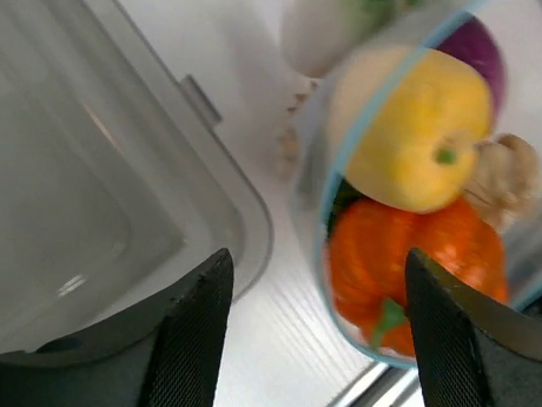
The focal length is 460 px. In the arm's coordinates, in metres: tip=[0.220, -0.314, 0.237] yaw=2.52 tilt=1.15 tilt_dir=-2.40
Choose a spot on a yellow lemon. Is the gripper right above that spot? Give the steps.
Yellow lemon: at (411, 164)
Spot straight below the gripper: (198, 280)
Offset right in the image ≈ 0.028 m
Offset up in the image ≈ 0.029 m
Image right, in the arm's axes = (cos(yaw), sin(yaw)) = (cos(2.52), sin(2.52)) = (-0.813, 0.582)
Image up, in the arm's axes = (-sin(yaw), cos(yaw)) = (-0.582, -0.813)
Move = offset right · image right + offset up · image up = 0.028 · (-0.813, 0.582) + 0.029 · (-0.582, -0.813) = (-0.040, -0.007) m
Goal = tip + move = (0.220, -0.314) + (-0.040, -0.007) = (0.180, -0.321) m
Distance to move = √((-0.040)² + (-0.007)²) = 0.041 m
Lined up (within 0.02 m)? 0.041 ≥ 0.02, so no
